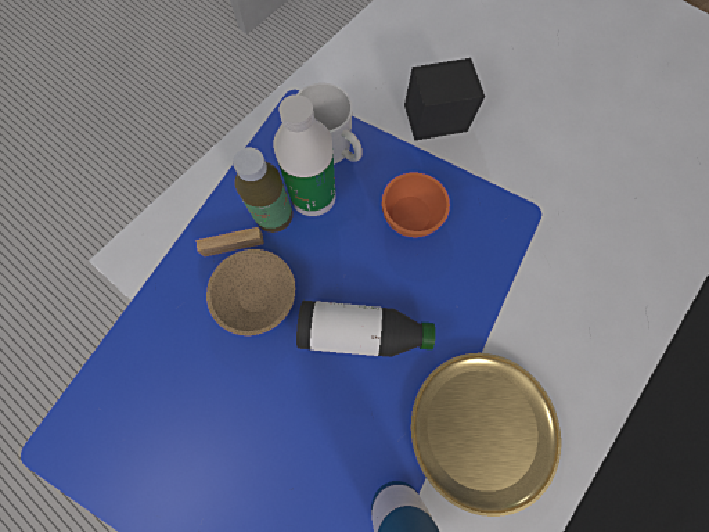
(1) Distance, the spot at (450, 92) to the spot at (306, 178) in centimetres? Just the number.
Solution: 22
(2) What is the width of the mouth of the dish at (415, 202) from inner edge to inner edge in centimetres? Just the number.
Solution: 7
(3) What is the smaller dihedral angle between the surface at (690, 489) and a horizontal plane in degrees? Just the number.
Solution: 90
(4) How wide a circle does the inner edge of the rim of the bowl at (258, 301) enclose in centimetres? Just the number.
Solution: 9
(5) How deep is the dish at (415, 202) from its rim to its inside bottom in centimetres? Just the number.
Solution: 3
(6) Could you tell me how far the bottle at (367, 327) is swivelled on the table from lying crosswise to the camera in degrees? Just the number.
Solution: 5
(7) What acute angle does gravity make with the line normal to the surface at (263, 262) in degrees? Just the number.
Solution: 42
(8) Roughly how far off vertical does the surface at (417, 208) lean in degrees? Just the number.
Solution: 89
